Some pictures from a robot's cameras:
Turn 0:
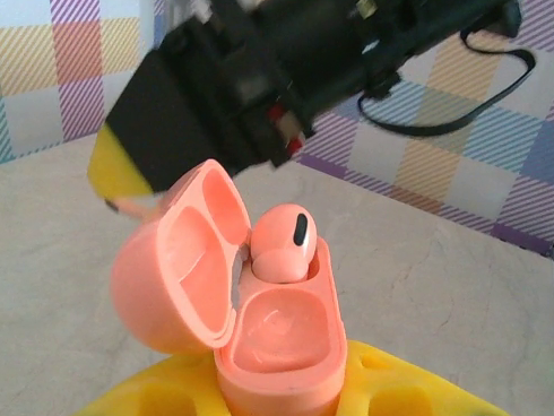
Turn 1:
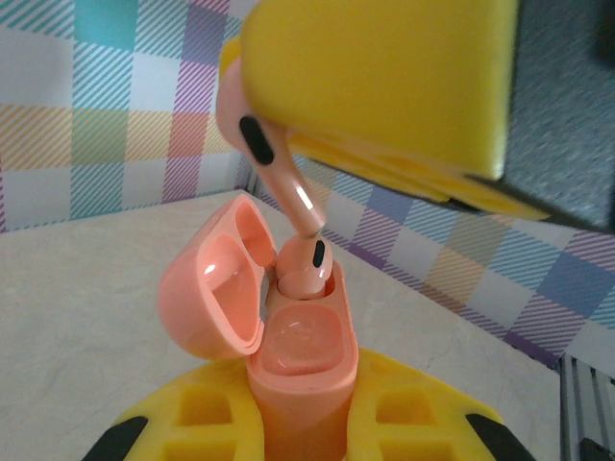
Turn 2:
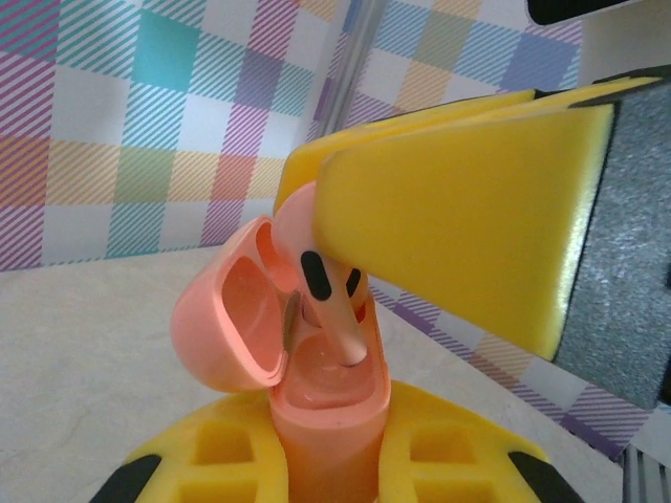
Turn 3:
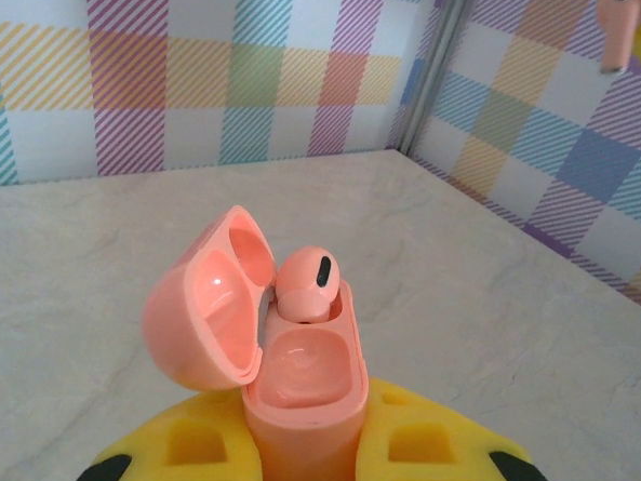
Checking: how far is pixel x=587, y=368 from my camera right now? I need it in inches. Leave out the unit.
17.7
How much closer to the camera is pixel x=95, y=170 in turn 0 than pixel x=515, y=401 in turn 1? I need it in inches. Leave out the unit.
12.2
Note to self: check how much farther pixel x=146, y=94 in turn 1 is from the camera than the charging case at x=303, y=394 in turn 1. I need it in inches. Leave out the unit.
21.6
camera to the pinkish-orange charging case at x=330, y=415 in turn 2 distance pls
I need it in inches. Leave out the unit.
2.5
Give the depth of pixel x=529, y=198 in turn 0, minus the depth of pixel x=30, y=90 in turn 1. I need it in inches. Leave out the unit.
8.0
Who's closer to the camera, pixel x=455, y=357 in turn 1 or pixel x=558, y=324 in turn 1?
pixel x=455, y=357 in turn 1
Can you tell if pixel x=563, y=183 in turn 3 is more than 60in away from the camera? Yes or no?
no
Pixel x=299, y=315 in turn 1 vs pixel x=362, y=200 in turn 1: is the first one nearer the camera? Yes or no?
yes
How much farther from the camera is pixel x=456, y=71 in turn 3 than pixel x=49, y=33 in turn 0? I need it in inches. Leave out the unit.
7.5
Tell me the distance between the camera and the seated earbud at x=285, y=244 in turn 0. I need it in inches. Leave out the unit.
3.7
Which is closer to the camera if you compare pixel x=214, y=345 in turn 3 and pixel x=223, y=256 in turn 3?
pixel x=214, y=345 in turn 3
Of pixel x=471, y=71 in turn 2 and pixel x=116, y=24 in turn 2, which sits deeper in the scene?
pixel x=471, y=71 in turn 2
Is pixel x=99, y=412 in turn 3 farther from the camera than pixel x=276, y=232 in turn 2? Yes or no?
yes
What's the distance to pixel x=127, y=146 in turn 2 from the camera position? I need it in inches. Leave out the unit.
22.5
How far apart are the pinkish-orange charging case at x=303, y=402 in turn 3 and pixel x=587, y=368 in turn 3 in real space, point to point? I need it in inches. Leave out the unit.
19.1
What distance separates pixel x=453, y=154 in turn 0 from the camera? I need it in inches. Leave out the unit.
27.8
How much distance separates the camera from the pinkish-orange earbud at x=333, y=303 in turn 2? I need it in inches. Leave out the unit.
2.7
